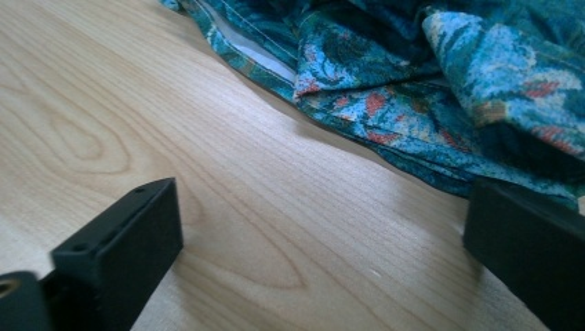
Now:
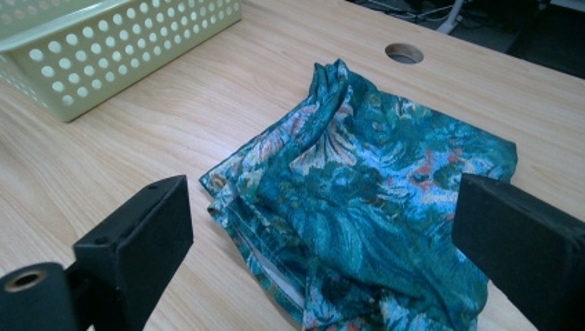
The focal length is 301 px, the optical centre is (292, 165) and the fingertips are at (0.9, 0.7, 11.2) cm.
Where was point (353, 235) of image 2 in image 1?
out of view
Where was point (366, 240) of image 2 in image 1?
out of view
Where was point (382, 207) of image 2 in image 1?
out of view
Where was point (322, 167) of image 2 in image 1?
out of view
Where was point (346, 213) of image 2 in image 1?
out of view
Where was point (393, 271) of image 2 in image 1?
out of view
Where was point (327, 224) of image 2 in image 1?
out of view
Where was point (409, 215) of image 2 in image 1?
out of view
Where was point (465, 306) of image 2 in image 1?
[579, 22]
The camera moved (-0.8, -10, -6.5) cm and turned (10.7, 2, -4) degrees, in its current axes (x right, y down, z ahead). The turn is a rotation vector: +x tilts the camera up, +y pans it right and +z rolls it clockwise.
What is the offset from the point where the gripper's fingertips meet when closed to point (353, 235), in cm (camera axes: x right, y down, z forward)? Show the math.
Same point in image 1: out of view, so can't triangulate
Depth ≈ 18.5 cm
Right of the camera = (x - centre x) * depth / focal length = (353 - 292) * 18.5 / 301 = 3.7 cm
Down from the camera = (y - centre y) * depth / focal length = (235 - 165) * 18.5 / 301 = 4.3 cm
Offset = (right, down, depth) - fingertips = (3.7, 4.3, 18.5) - (0.9, 0.7, 11.2) = (2.8, 3.6, 7.3) cm
Between the fingers? no
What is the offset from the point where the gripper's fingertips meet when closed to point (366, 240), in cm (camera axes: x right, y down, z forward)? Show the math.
Same point in image 1: out of view, so can't triangulate
Depth ≈ 19.0 cm
Right of the camera = (x - centre x) * depth / focal length = (366 - 292) * 19.0 / 301 = 4.7 cm
Down from the camera = (y - centre y) * depth / focal length = (240 - 165) * 19.0 / 301 = 4.7 cm
Offset = (right, down, depth) - fingertips = (4.7, 4.7, 19.0) - (0.9, 0.7, 11.2) = (3.8, 4.0, 7.8) cm
Between the fingers? no
